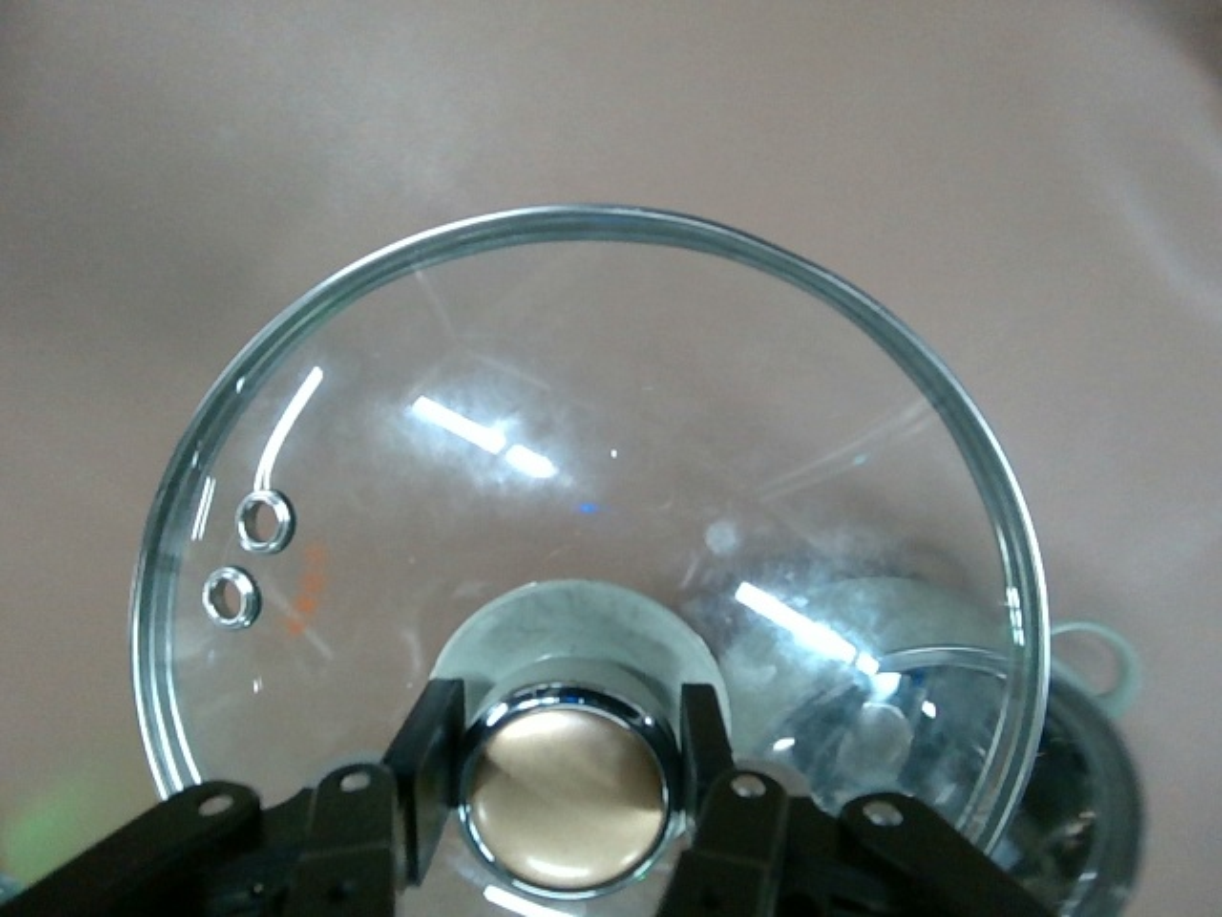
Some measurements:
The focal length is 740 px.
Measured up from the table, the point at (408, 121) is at 0.0 inches.
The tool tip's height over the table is 13.9 inches.
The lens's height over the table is 20.0 inches.
